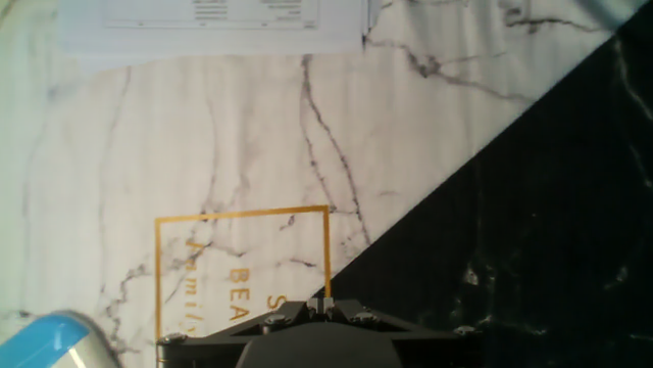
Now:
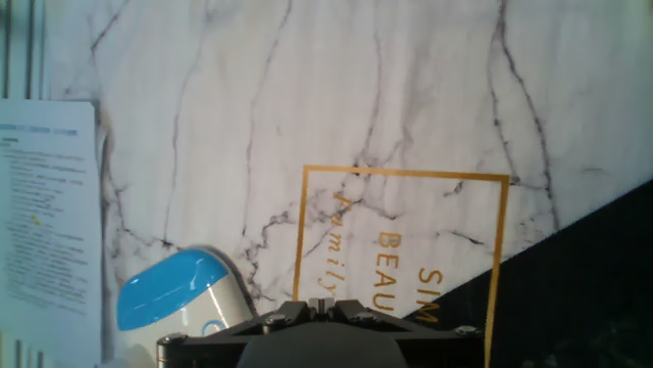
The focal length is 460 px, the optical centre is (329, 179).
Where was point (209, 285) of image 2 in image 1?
[71, 345]
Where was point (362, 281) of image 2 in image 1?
[219, 318]
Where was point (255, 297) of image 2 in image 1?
[120, 352]
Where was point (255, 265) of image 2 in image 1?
[117, 320]
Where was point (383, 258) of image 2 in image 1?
[235, 293]
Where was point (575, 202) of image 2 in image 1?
[379, 221]
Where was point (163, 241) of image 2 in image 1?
[21, 312]
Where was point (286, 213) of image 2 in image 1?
[142, 265]
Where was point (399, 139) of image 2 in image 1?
[238, 185]
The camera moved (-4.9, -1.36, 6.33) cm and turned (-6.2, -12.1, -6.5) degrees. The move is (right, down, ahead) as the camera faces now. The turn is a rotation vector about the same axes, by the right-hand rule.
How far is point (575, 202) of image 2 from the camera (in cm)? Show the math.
Match in image 1: (379, 221)
Lens distortion: small
With the camera's turn undone = (379, 221) rotated by (6.2, 12.1, 6.5) degrees = (478, 183)
Disparity in x = 478 - 575 = -97 px
Pixels from centre = 478 - 329 = 149 px
Depth = (focal length * move right - pixels from centre * move ahead) / disparity = (460 * (-4.9) - 149 * 6.33) / (-97) = (-2254 - 943.17) / (-97) = -3197.17 / (-97) = 33.0 cm
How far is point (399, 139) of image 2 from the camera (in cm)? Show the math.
Match in image 1: (238, 185)
Lens distortion: small
With the camera's turn undone = (238, 185) rotated by (6.2, 12.1, 6.5) degrees = (339, 131)
Disparity in x = 339 - 399 = -60 px
Pixels from centre = 339 - 329 = 10 px
Depth = (focal length * move right - pixels from centre * move ahead) / disparity = (460 * (-4.9) - 10 * 6.33) / (-60) = (-2254 - 63.3) / (-60) = -2317.3 / (-60) = 38.6 cm
